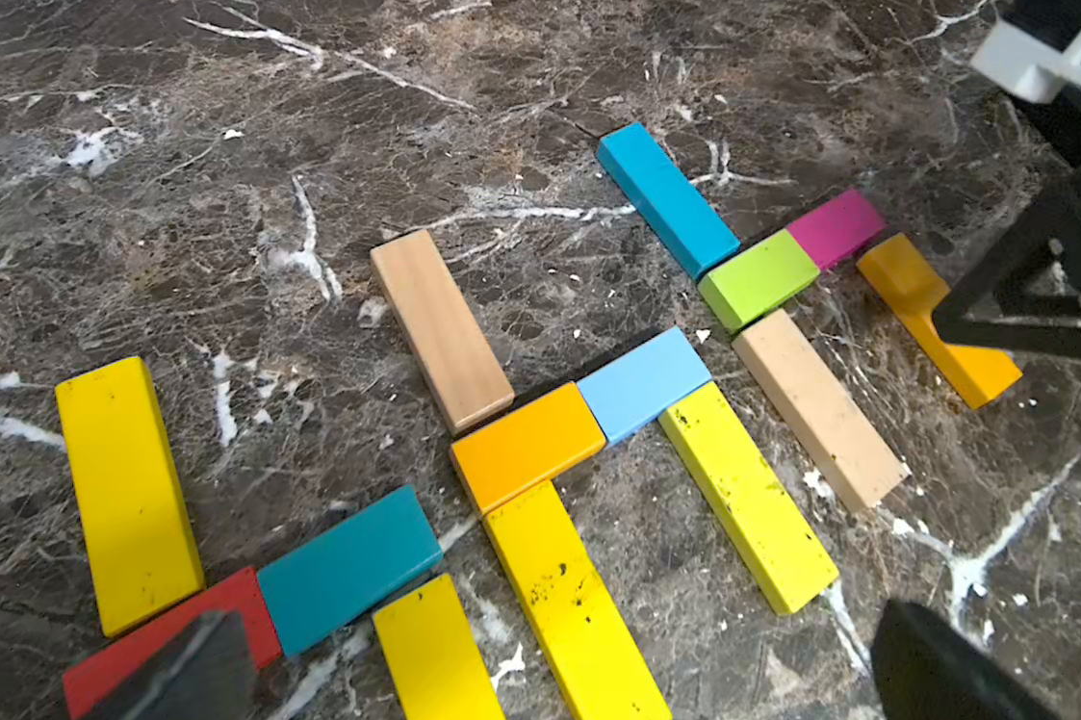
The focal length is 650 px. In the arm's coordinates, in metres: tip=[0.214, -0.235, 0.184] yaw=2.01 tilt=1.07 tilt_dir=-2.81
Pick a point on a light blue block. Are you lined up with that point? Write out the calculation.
Light blue block: pixel (629, 393)
Spot straight below the gripper: (466, 686)
Gap right in the image ≈ 0.066 m
Gap up in the image ≈ 0.105 m
Image right, in the arm's axes = (cos(yaw), sin(yaw)) = (cos(2.01), sin(2.01)) = (-0.425, 0.905)
Image up, in the arm's axes = (-sin(yaw), cos(yaw)) = (-0.905, -0.425)
Move = gap right × image right + gap up × image up = 0.066 × (-0.425, 0.905) + 0.105 × (-0.905, -0.425) = (-0.123, 0.015) m
New position = tip + move = (0.214, -0.235) + (-0.123, 0.015) = (0.091, -0.220) m
Distance to move = √((-0.123)² + 0.015²) = 0.124 m
Lined up (within 0.02 m)? 0.124 ≥ 0.02, so no
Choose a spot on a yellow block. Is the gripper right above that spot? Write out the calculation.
Yellow block: pixel (135, 521)
Spot straight below the gripper: (466, 686)
Gap right in the image ≈ -0.121 m
Gap up in the image ≈ 0.047 m
Image right, in the arm's axes = (cos(yaw), sin(yaw)) = (cos(2.01), sin(2.01)) = (-0.425, 0.905)
Image up, in the arm's axes = (-sin(yaw), cos(yaw)) = (-0.905, -0.425)
Move = gap right × image right + gap up × image up = -0.121 × (-0.425, 0.905) + 0.047 × (-0.905, -0.425) = (0.009, -0.129) m
New position = tip + move = (0.214, -0.235) + (0.009, -0.129) = (0.223, -0.364) m
Distance to move = √(0.009² + (-0.129)²) = 0.129 m
Lined up (within 0.02 m)? 0.129 ≥ 0.02, so no
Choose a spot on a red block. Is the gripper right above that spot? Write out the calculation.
Red block: pixel (83, 678)
Spot straight below the gripper: (466, 686)
Gap right in the image ≈ -0.121 m
Gap up in the image ≈ 0.002 m
Image right, in the arm's axes = (cos(yaw), sin(yaw)) = (cos(2.01), sin(2.01)) = (-0.425, 0.905)
Image up, in the arm's axes = (-sin(yaw), cos(yaw)) = (-0.905, -0.425)
Move = gap right × image right + gap up × image up = -0.121 × (-0.425, 0.905) + 0.002 × (-0.905, -0.425) = (0.050, -0.110) m
New position = tip + move = (0.214, -0.235) + (0.050, -0.110) = (0.264, -0.345) m
Distance to move = √(0.050² + (-0.110)²) = 0.121 m
Lined up (within 0.02 m)? 0.121 ≥ 0.02, so no
